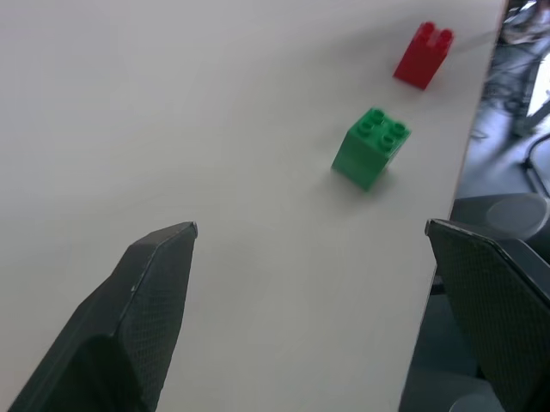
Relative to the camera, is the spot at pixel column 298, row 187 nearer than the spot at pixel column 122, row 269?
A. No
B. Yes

A

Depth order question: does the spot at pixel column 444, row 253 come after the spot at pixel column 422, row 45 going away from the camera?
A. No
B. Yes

A

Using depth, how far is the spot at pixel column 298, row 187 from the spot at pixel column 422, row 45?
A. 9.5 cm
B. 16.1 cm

B

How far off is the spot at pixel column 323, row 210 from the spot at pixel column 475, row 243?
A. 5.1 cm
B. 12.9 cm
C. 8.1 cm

B

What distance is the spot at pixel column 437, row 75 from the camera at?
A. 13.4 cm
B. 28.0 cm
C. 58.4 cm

B

